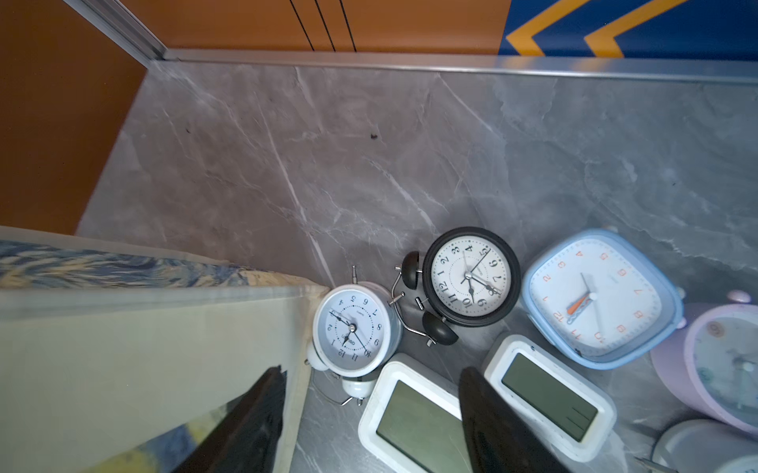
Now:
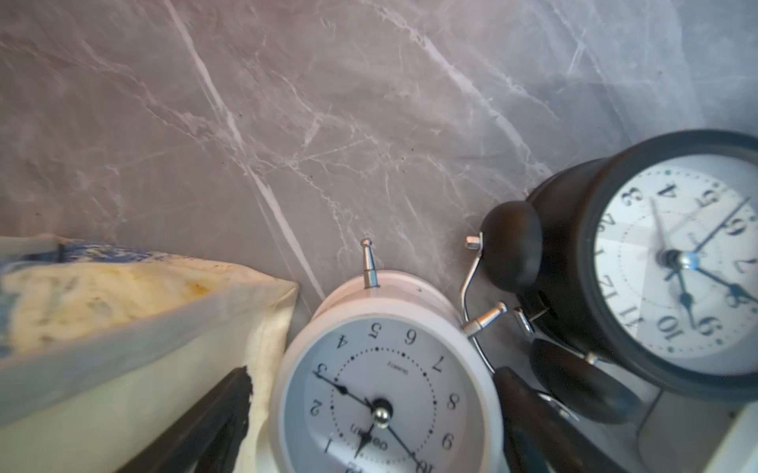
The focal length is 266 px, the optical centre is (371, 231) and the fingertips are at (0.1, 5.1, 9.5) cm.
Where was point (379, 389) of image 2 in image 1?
[353, 319]
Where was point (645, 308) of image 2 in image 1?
[458, 295]
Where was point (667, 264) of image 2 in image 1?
[467, 277]
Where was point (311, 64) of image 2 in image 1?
[338, 186]
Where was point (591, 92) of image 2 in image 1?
[464, 200]
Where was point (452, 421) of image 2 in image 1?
[378, 335]
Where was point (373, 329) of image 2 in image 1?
[352, 298]
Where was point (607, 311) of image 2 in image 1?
[442, 296]
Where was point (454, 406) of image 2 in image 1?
[379, 329]
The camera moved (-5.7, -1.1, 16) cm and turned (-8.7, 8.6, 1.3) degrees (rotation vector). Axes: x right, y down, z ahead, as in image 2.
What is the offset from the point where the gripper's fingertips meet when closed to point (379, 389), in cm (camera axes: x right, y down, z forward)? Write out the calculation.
In image 1: (353, 319)
Lens distortion: small
With the camera's turn undone = (353, 319) rotated by (8.7, -8.6, -1.3) degrees = (315, 278)
Disparity in y = 278 - 389 = -111 px
Pixels from centre = 278 - 231 = 47 px
Depth = (focal length * move down - pixels from centre * move ahead) / disparity = (266 * (-1.1) - 47 * 16) / (-111) = (-292.6 - 752) / (-111) = -1044.6 / (-111) = 9.4 cm
Right of the camera: about 0.3 cm
Down from the camera: about 5.2 cm
From the fingertips = (right, down, depth) - fingertips = (0.3, 5.2, 9.4) - (0.1, 5.1, 9.5) = (0.2, 0.1, -0.1) cm
Is that point where the fingertips would close? yes
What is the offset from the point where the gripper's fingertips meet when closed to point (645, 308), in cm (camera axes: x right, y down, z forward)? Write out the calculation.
In image 1: (458, 295)
Lens distortion: small
With the camera's turn undone = (458, 295) rotated by (8.7, -8.6, -1.3) degrees = (415, 250)
Disparity in x = 415 - 645 = -230 px
Pixels from centre = 415 - 371 = 44 px
Depth = (focal length * move right - pixels from centre * move ahead) / disparity = (266 * (-5.7) - 44 * 16) / (-230) = (-1516.2 - 704) / (-230) = -2220.2 / (-230) = 9.7 cm
Right of the camera: about 10.1 cm
Down from the camera: about 2.6 cm
From the fingertips = (right, down, depth) - fingertips = (10.1, 2.6, 9.7) - (0.1, 5.1, 9.5) = (10.0, -2.5, 0.2) cm
Is that point where the fingertips would close? no
